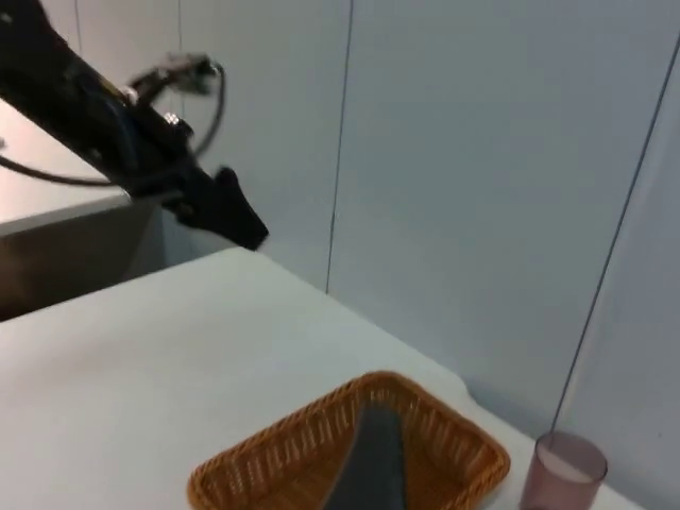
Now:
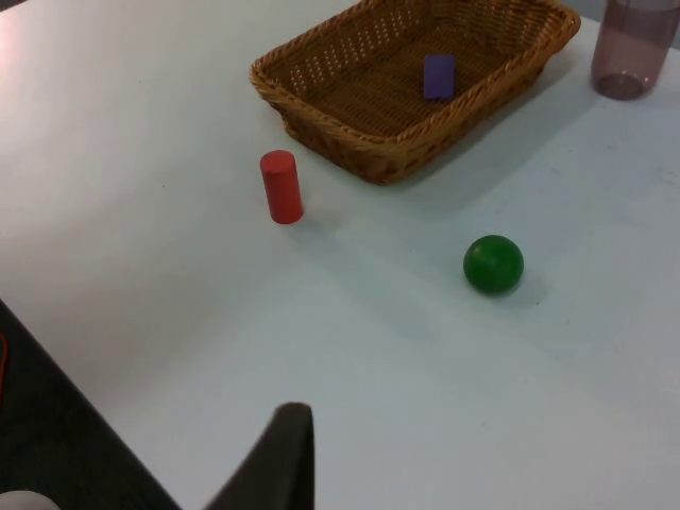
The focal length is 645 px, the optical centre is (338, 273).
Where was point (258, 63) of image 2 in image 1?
[198, 473]
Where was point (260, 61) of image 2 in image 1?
[201, 470]
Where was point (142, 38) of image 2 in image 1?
[94, 392]
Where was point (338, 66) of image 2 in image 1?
[279, 466]
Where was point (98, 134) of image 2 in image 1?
out of view
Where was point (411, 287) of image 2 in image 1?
out of view
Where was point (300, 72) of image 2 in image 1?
[239, 476]
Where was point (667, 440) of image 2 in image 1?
out of view
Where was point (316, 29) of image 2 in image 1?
[262, 433]
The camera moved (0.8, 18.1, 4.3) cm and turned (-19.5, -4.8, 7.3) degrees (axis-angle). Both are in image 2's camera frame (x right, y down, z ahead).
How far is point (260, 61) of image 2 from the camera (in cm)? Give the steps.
Match in image 1: (201, 470)
Lens distortion: small
Corrected for the turn = (201, 470) rotated by (19.5, 4.8, -7.3) degrees = (273, 255)
Shift in y = 255 − 61 = 194 px
Pixels from centre = 255 − 273 = -18 px
Depth = (focal length × move down − pixels from centre × move ahead) ÷ shift = (645 × 18.1 − (-18) × 4.3) ÷ 194 = (11674.5 − (-77.4)) ÷ 194 = 11751.9 ÷ 194 = 60.6 cm
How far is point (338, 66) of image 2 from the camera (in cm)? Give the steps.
Match in image 1: (279, 466)
Lens distortion: small
Corrected for the turn = (279, 466) rotated by (19.5, 4.8, -7.3) degrees = (345, 243)
Shift in y = 243 − 66 = 177 px
Pixels from centre = 243 − 273 = -30 px
Depth = (focal length × move down − pixels from centre × move ahead) ÷ shift = (645 × 18.1 − (-30) × 4.3) ÷ 177 = (11674.5 − (-129)) ÷ 177 = 11803.5 ÷ 177 = 66.7 cm
